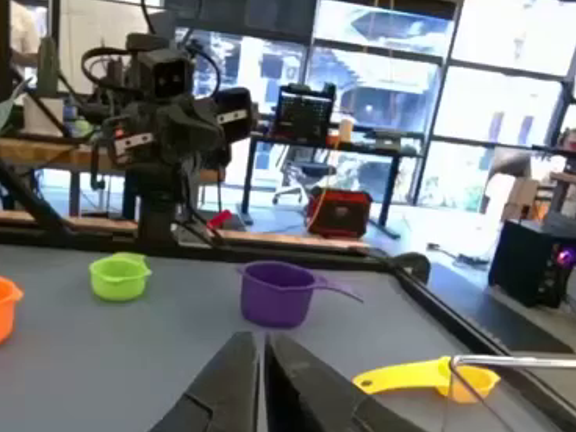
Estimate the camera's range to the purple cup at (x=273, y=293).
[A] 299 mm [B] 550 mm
[B] 550 mm
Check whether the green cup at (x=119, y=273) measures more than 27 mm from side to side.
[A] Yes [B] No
[A] Yes
